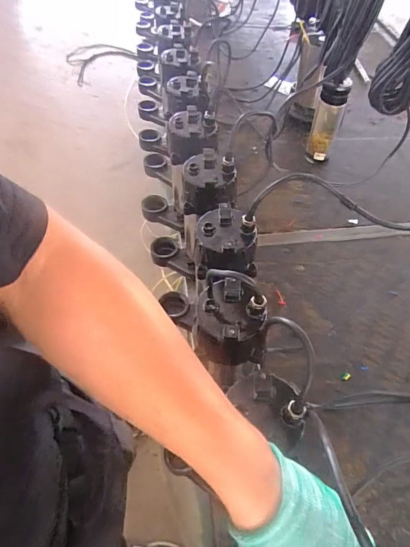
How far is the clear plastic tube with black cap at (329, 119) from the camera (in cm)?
94.5
